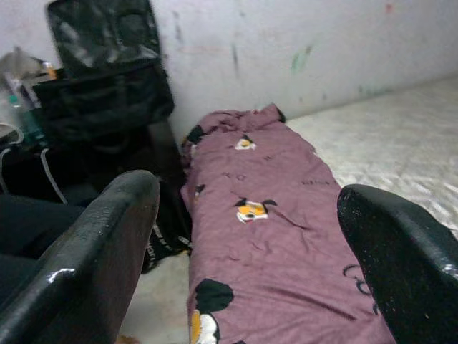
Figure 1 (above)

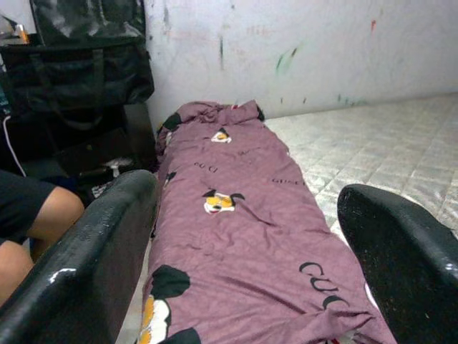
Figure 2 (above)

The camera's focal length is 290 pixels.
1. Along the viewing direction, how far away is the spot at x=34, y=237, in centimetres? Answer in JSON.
{"value_cm": 71.3}
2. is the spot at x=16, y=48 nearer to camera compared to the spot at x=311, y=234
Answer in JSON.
{"value": false}
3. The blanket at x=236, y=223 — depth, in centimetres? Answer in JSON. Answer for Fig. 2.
{"value_cm": 69.6}
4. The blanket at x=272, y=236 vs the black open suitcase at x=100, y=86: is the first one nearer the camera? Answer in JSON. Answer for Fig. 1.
{"value": true}
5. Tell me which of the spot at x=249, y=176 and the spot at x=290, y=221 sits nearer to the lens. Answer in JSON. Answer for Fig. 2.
{"value": "spot at x=290, y=221"}
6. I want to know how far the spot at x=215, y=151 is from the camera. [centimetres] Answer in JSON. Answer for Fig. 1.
{"value_cm": 118.0}
